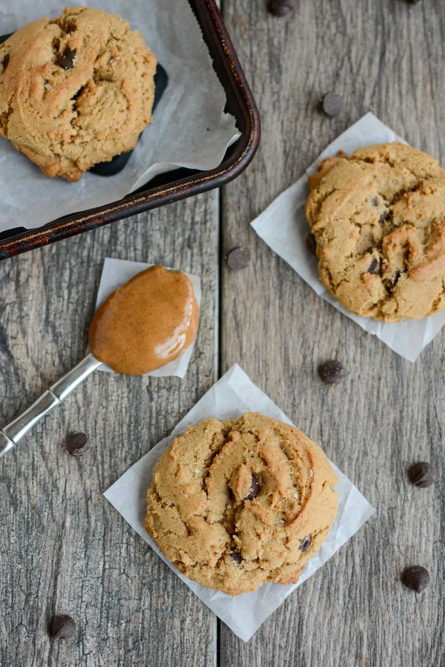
For the creamy peanut butter on spoon at (145,322), the width is four centimetres.
The estimated width of the white parchment paper at (268,594) is eight centimetres.
The direct distance between the creamy peanut butter on spoon at (145,322) and the white parchment paper at (268,594) works out to twelve centimetres.
